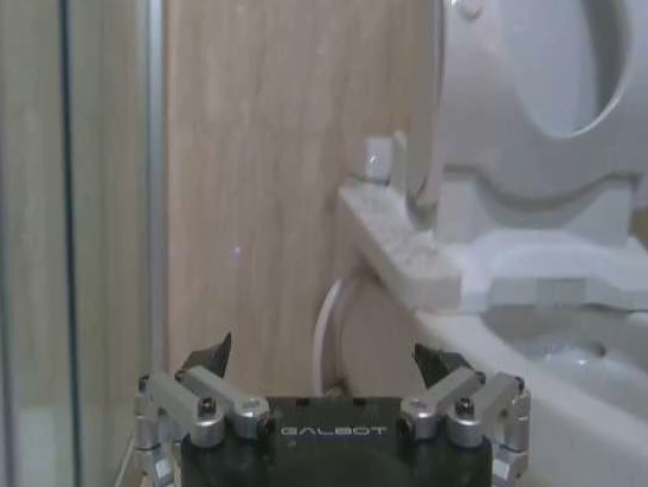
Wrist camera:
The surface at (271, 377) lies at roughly 32.5 inches from the camera.
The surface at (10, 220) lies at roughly 12.5 inches from the camera.
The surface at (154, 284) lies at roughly 29.6 inches from the camera.
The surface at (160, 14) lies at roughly 28.3 inches from the camera.
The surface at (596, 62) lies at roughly 23.2 inches from the camera.
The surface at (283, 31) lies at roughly 31.0 inches from the camera.
